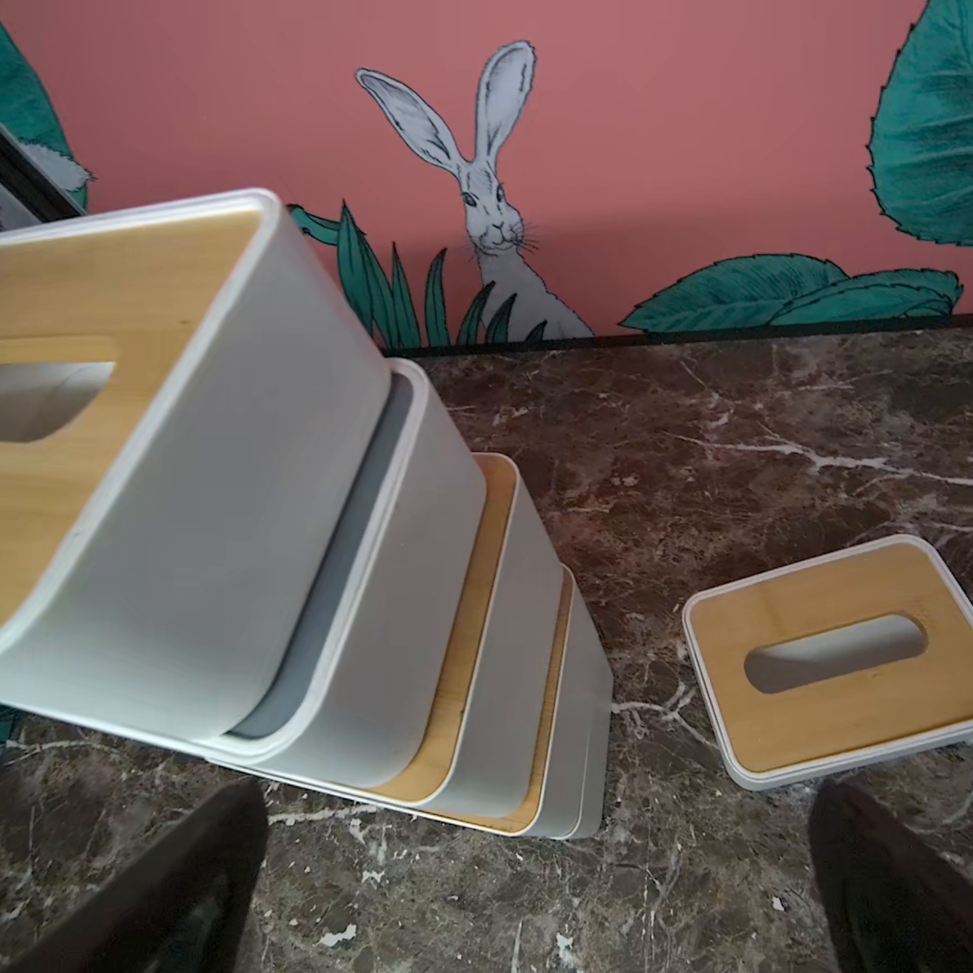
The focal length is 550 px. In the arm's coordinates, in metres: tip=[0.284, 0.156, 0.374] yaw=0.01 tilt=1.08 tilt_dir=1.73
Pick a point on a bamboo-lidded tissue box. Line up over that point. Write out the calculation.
Bamboo-lidded tissue box: pixel (57, 460)
Spot straight below the gripper: (676, 879)
Error right in the picture ≈ -0.092 m
Error up in the picture ≈ 0.059 m
Picture right, in the arm's axes = (cos(yaw), sin(yaw)) = (cos(0.01), sin(0.01)) = (1.000, 0.010)
Picture up, in the arm's axes = (-sin(yaw), cos(yaw)) = (-0.010, 1.000)
Move = error right · picture right + error up · picture up = -0.092 · (1.000, 0.010) + 0.059 · (-0.010, 1.000) = (-0.093, 0.058) m
Target = tip + move = (0.284, 0.156) + (-0.093, 0.058) = (0.191, 0.214) m
Distance to move = √((-0.093)² + 0.058²) = 0.110 m
Lined up already (within 0.02 m)? 0.110 ≥ 0.02, so no
